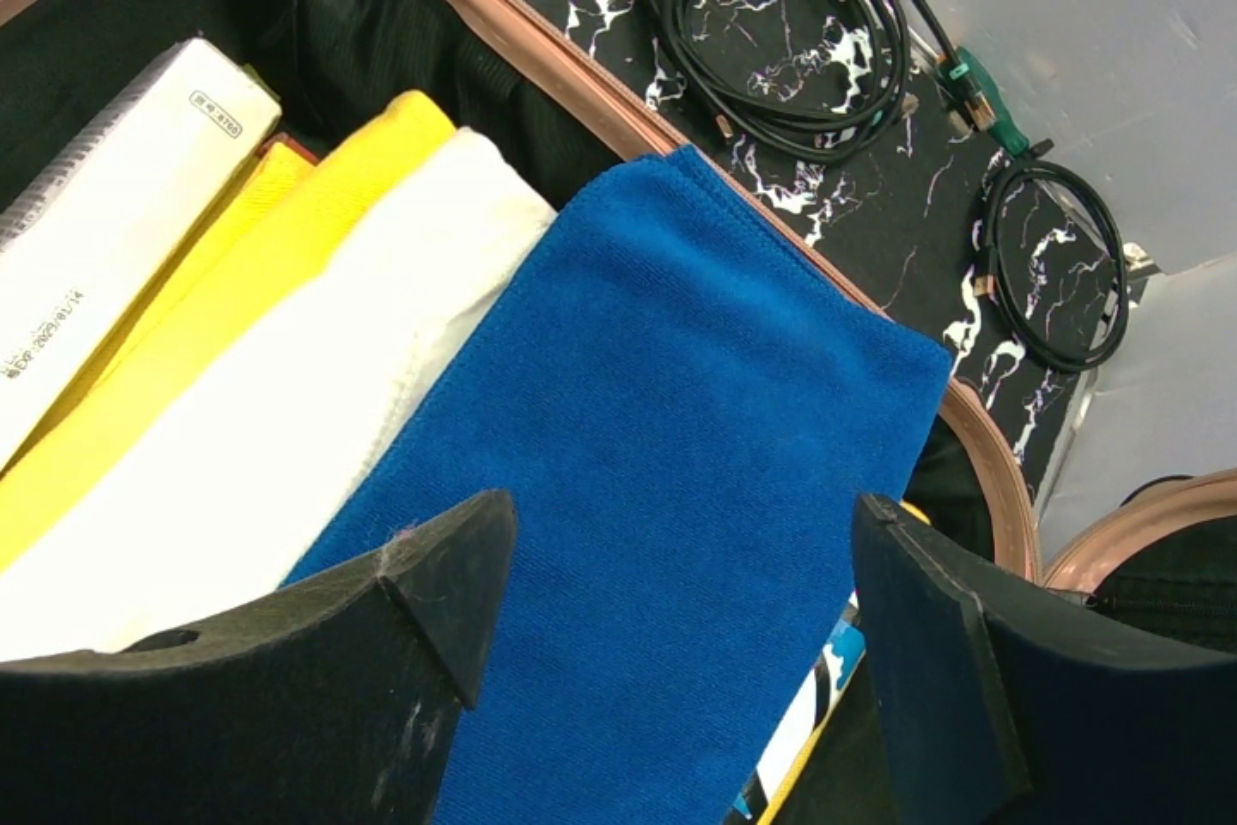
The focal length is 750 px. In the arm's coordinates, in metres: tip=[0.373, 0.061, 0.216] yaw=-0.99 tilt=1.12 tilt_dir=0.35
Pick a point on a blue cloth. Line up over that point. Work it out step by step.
Blue cloth: pixel (676, 394)
Going straight down, the gripper lands at: (566, 530)
Offset right in the picture ~ 0.034 m
Offset up in the picture ~ 0.044 m
Picture right, in the arm's axes = (cos(yaw), sin(yaw)) = (cos(-0.99), sin(-0.99)) = (0.549, -0.836)
Picture up, in the arm's axes = (-sin(yaw), cos(yaw)) = (0.836, 0.549)
Move = offset right * picture right + offset up * picture up = 0.034 * (0.549, -0.836) + 0.044 * (0.836, 0.549) = (0.055, -0.004) m
New position = tip + move = (0.373, 0.061) + (0.055, -0.004) = (0.428, 0.057) m
Distance to move = sqrt(0.055**2 + (-0.004)**2) = 0.055 m
Lined up before moving (within 0.02 m)? 0.055 >= 0.02, so no
